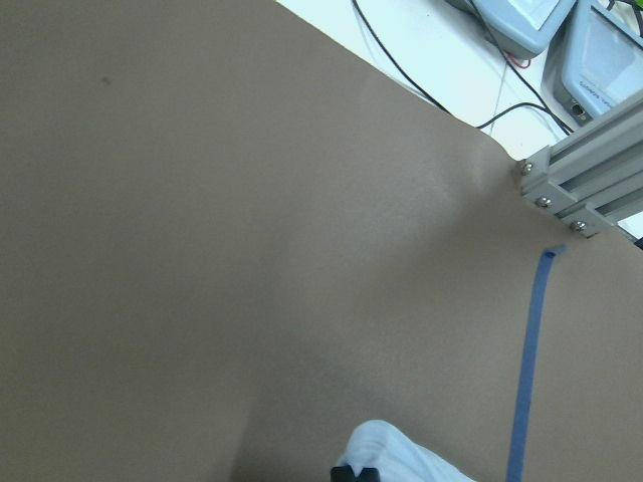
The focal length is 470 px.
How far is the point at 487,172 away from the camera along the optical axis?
319 millimetres

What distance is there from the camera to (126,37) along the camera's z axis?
0.798ft

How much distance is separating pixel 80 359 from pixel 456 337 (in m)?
0.19

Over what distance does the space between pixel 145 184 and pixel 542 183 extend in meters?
0.24

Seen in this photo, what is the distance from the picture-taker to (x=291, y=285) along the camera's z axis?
0.759ft

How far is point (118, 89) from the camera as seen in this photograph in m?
0.23

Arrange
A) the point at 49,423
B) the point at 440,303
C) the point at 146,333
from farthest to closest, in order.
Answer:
the point at 440,303 → the point at 146,333 → the point at 49,423

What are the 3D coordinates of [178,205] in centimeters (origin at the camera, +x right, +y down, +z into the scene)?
(-6.8, -1.8, 22.2)

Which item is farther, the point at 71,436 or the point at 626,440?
the point at 626,440

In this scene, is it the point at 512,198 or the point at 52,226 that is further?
the point at 512,198

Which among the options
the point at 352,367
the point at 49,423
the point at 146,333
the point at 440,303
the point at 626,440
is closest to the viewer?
the point at 49,423

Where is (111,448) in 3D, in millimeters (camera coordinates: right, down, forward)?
(-80, 78, 177)

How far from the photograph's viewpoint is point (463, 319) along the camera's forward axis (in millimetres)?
267

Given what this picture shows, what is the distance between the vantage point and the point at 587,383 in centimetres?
28.9

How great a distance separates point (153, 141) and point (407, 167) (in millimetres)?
150

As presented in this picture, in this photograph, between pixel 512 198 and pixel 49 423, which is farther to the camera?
pixel 512 198

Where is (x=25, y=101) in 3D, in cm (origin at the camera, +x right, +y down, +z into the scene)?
(-13.4, -6.4, 21.0)

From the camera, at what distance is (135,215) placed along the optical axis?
212 millimetres

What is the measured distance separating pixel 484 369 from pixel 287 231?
13.4 centimetres

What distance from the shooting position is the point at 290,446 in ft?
0.67

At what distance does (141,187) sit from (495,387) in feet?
0.70

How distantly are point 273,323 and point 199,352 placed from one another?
0.120ft

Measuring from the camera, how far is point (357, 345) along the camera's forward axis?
23.4 centimetres
